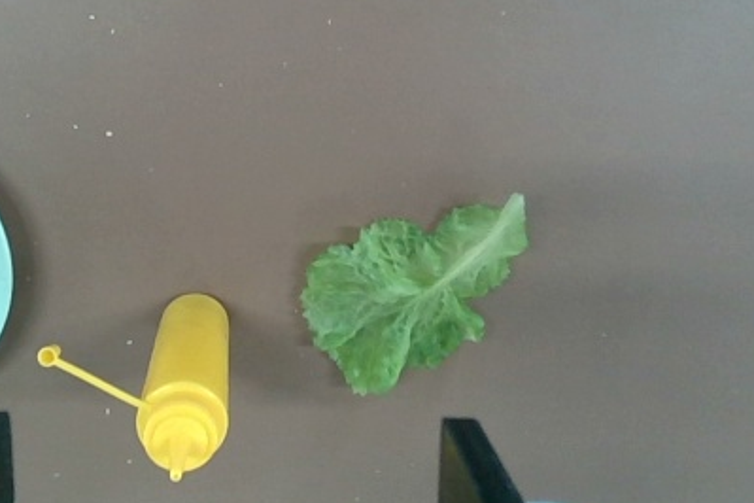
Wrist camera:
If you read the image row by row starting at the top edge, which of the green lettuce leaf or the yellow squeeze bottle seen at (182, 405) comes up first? The green lettuce leaf
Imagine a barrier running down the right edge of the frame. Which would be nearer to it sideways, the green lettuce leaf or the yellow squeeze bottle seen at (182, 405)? The green lettuce leaf
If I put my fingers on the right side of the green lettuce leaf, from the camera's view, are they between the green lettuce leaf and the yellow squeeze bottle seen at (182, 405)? No
